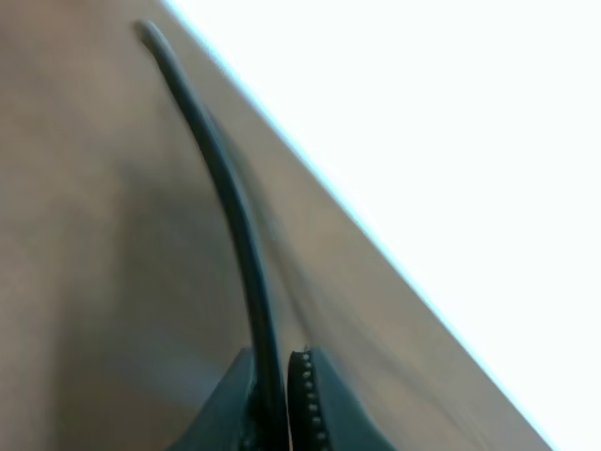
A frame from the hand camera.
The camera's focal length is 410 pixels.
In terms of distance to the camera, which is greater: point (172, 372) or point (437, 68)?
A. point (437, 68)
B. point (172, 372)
A. point (437, 68)
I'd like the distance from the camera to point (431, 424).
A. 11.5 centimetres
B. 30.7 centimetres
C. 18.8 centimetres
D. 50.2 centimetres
B. 30.7 centimetres
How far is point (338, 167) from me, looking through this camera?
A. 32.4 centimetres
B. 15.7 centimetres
A. 32.4 centimetres
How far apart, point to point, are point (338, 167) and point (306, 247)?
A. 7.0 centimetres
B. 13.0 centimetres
A. 7.0 centimetres
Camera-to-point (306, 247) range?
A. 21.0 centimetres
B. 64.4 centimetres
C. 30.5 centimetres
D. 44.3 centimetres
C. 30.5 centimetres
